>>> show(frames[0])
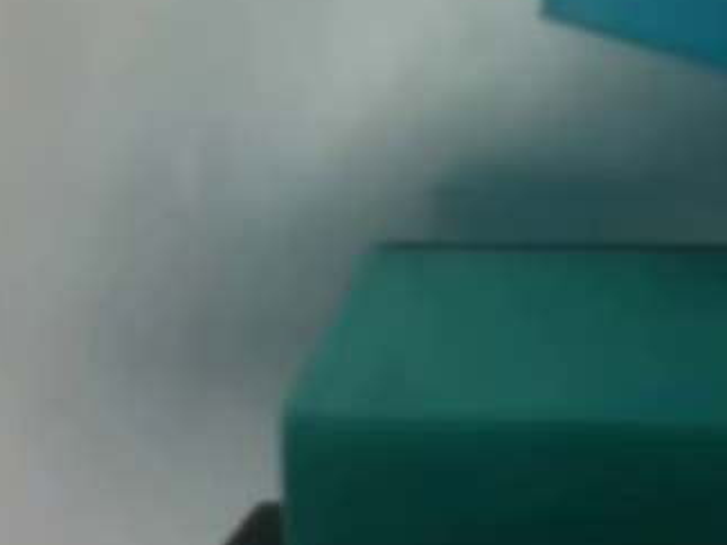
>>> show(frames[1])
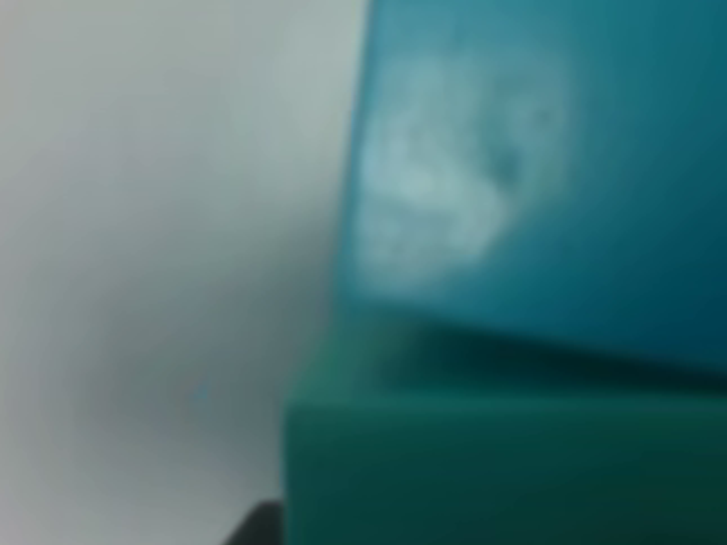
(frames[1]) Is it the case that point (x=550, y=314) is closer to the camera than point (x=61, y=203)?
Yes
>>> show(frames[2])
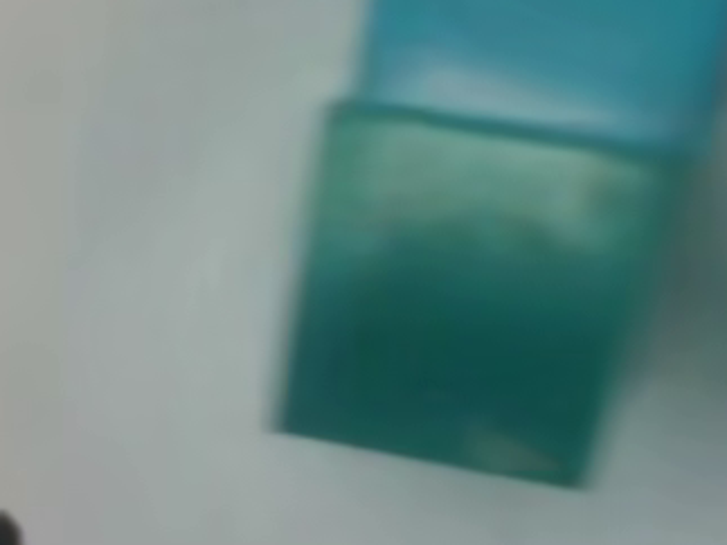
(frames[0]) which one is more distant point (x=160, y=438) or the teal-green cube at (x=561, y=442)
Looks like point (x=160, y=438).
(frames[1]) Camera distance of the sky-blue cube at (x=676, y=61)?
Approximately 9.3 cm.
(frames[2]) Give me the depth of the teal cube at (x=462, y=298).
15.6 cm from the camera.
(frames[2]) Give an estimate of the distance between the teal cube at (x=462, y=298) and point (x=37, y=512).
The distance is about 8.8 cm.
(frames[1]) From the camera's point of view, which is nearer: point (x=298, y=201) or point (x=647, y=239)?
Pretty sure it's point (x=647, y=239).
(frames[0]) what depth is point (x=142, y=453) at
That's 16.7 cm.
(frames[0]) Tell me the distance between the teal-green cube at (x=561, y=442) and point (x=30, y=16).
Around 8.1 cm, point to point.
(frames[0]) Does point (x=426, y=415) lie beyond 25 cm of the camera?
No
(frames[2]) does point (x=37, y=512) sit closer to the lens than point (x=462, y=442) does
No
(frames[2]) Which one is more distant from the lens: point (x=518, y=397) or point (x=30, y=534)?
That would be point (x=30, y=534).
